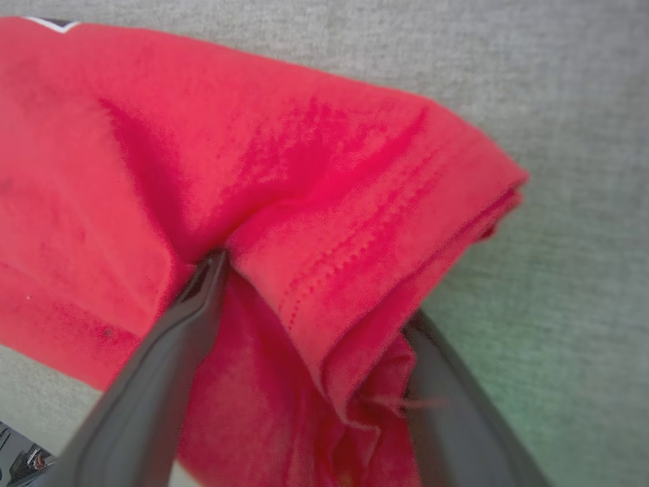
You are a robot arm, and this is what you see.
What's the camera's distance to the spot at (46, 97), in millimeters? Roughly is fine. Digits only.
105
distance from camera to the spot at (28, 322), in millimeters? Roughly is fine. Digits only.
124
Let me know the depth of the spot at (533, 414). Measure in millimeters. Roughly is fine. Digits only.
89
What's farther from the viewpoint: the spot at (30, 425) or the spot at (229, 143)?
spot at (30, 425)
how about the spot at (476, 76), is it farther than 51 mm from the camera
Yes
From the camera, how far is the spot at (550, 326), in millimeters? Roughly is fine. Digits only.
87
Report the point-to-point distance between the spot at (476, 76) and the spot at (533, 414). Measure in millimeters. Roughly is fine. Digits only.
88
